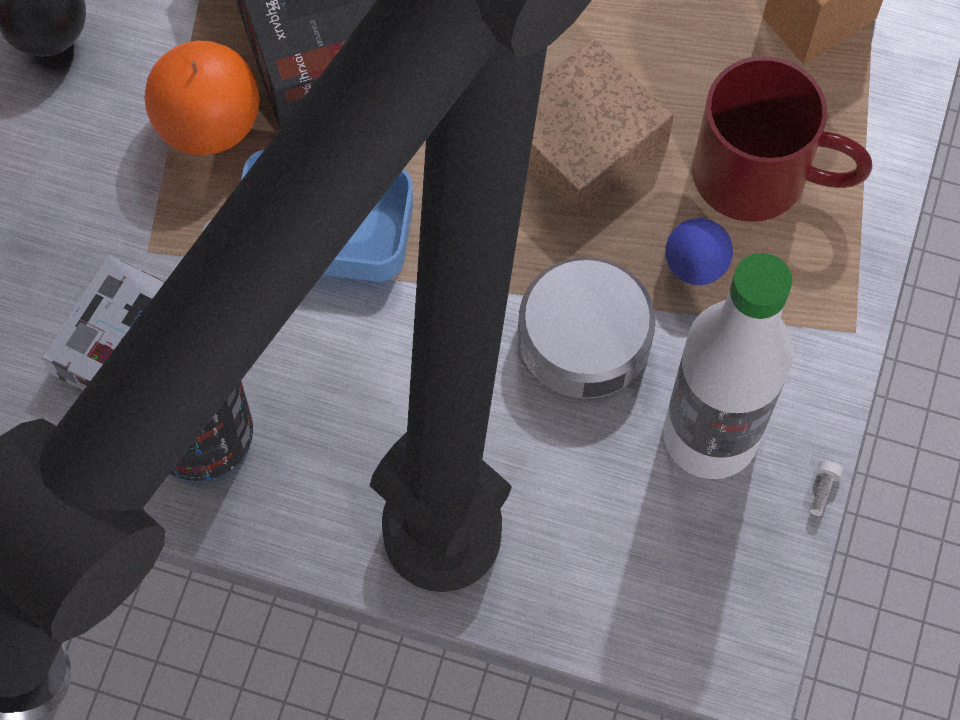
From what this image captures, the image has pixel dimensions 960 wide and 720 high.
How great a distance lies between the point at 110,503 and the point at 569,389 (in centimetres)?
56.6

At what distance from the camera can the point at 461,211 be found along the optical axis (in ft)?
2.594

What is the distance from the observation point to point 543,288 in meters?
1.226

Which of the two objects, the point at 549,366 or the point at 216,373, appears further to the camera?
the point at 549,366

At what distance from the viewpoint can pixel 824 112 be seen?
4.006 ft

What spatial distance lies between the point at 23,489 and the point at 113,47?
700 mm

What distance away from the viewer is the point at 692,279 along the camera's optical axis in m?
1.241

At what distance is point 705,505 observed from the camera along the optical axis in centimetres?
121.0

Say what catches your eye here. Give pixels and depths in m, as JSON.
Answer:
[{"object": "ball", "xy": [699, 251], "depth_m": 1.230}, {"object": "bolt", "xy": [825, 483], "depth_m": 1.205}]

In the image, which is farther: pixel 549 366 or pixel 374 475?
pixel 549 366

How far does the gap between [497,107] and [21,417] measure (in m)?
0.600

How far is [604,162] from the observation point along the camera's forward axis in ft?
4.119

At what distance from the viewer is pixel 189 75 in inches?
48.97

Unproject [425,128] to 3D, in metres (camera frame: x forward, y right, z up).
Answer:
(0.668, -0.018, 0.078)

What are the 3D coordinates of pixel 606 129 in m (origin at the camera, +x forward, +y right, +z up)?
(1.265, 0.081, 0.148)

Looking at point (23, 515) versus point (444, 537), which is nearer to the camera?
point (23, 515)

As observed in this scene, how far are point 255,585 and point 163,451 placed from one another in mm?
530

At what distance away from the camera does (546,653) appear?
3.853 ft
